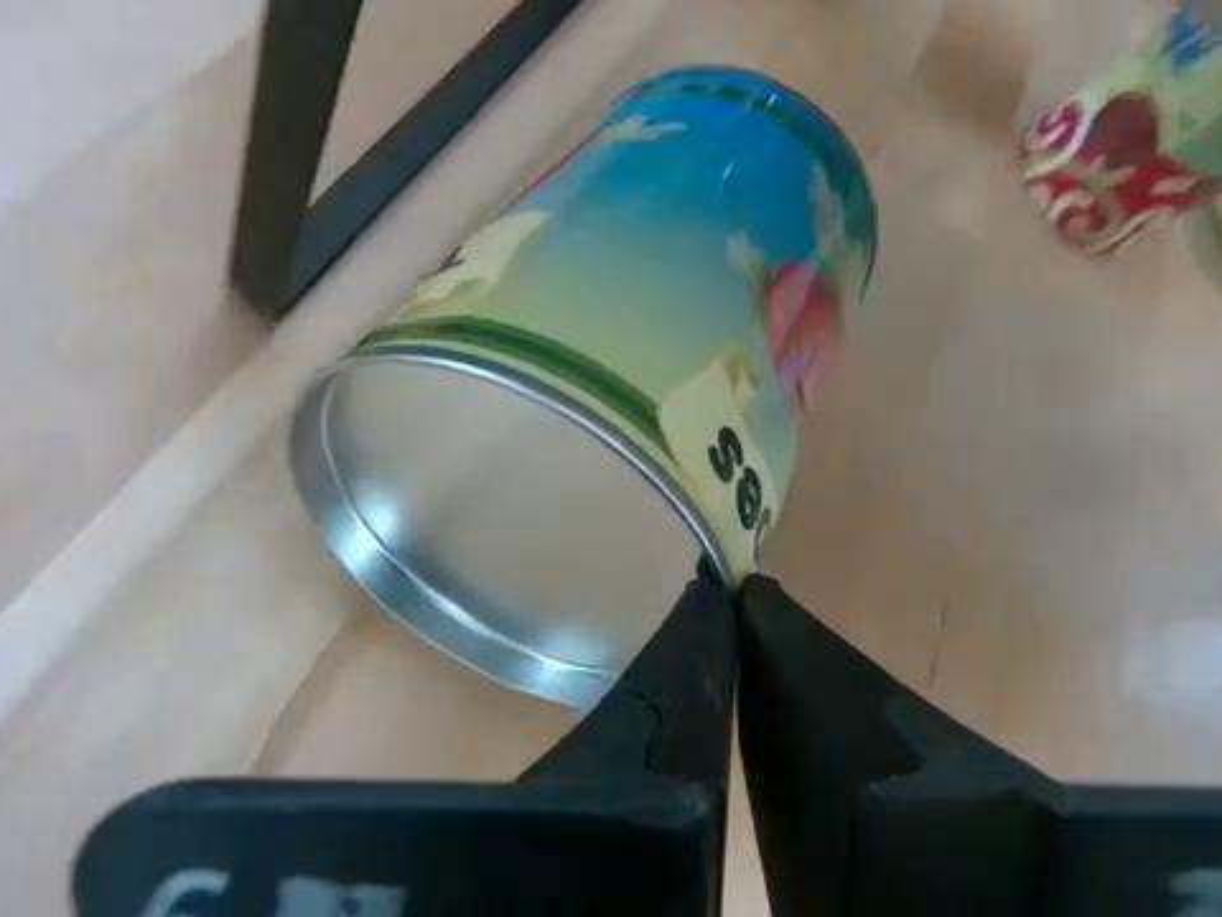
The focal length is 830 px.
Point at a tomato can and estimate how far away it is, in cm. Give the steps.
Position in the image: (553, 497)
Edge pixels: (389, 610), (861, 167)
Size in the image = √((861 - 389)² + (610 - 167)²) = 647 px
Physical size ≈ 12.1 cm
Distance = focal length × physical size / size in the image = 830 × 12.1 / 647 = 15.5 cm
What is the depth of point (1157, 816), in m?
0.035
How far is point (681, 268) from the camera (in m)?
0.120
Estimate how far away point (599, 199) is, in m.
0.126
